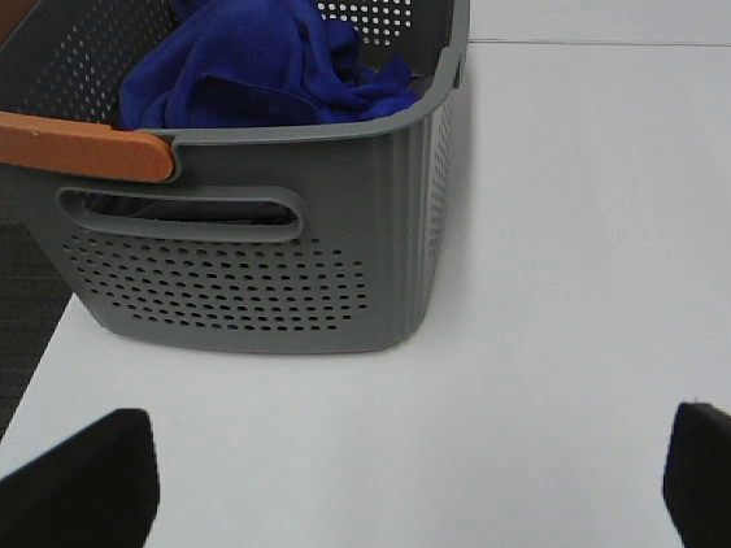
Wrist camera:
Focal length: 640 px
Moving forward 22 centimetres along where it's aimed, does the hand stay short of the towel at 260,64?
yes
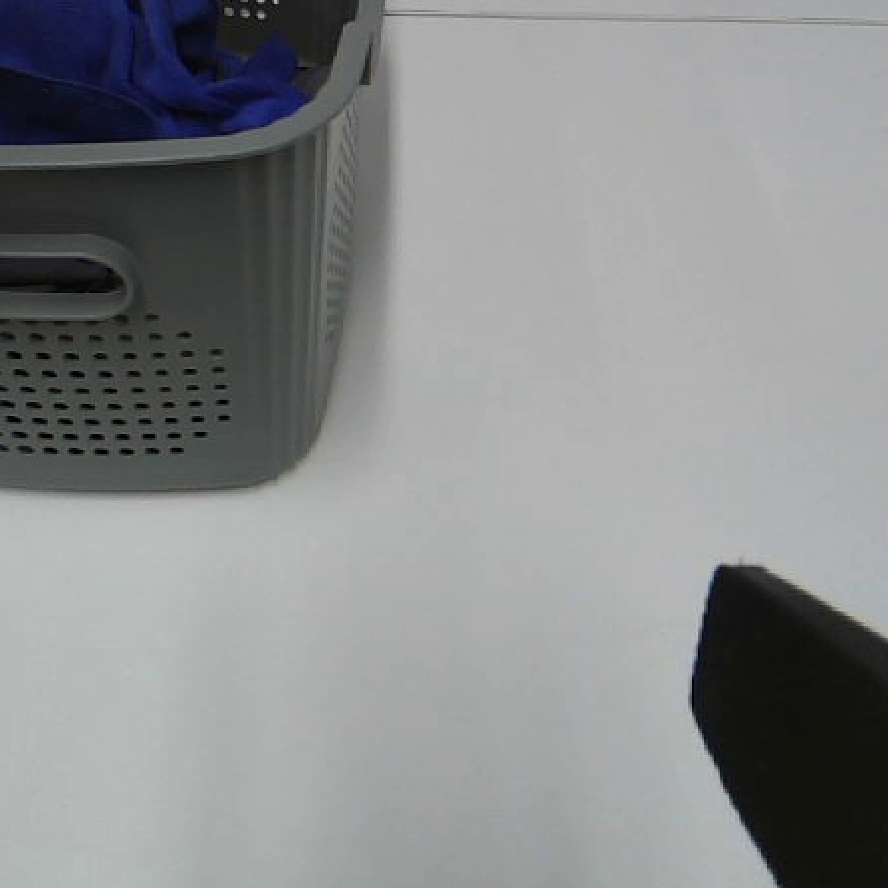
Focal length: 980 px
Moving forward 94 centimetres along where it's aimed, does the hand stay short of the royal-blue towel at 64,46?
no
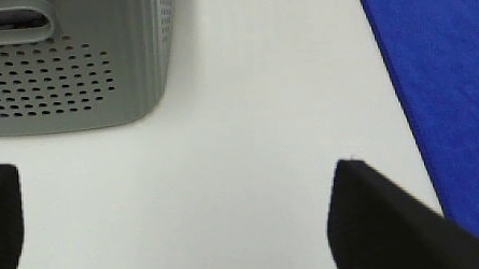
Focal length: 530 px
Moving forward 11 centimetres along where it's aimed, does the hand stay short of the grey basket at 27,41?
yes
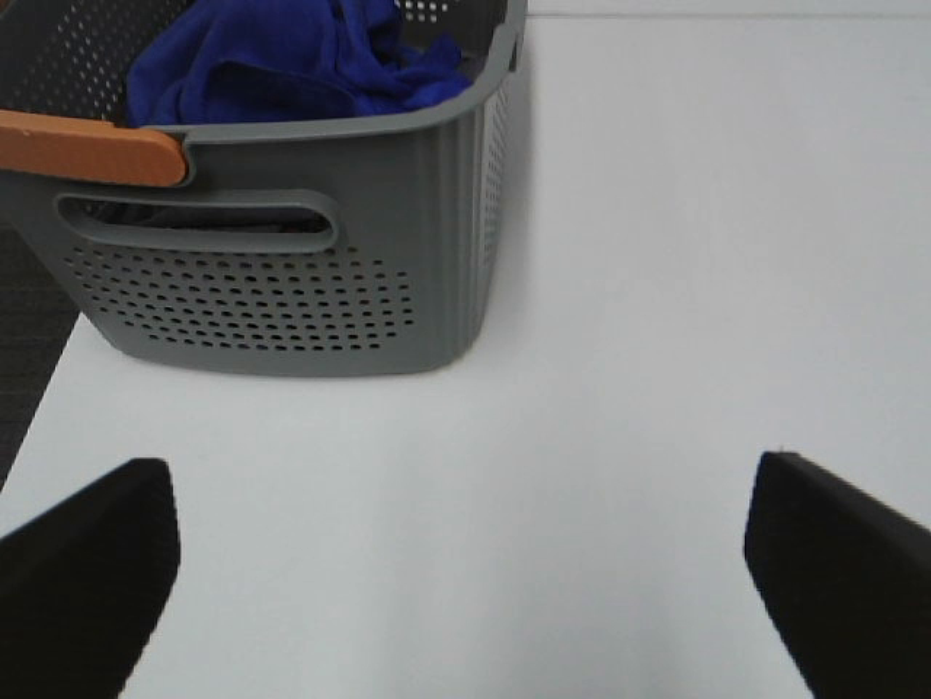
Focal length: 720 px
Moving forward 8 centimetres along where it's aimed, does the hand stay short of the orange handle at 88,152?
yes
